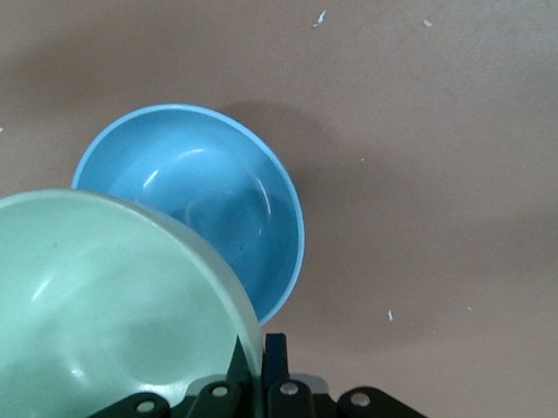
What's the distance from my viewpoint to the blue bowl at (205, 195)? (in cm) Digits only.
26.9
What is the depth value of the green bowl at (70, 322)? (in cm) Digits only.
18.2
whats closer to the camera the surface at (402, 131) or the surface at (16, 323)
surface at (16, 323)
Could you figure out which of the surface at (321, 98) and the surface at (346, 403) is farther away?
surface at (321, 98)
What's the camera depth reading for the surface at (503, 100)? (in cm) Digits only.
22.9
What distance separates the surface at (349, 213) from the blue bowl at (205, 195)? (in cm) Digits only.
9.1
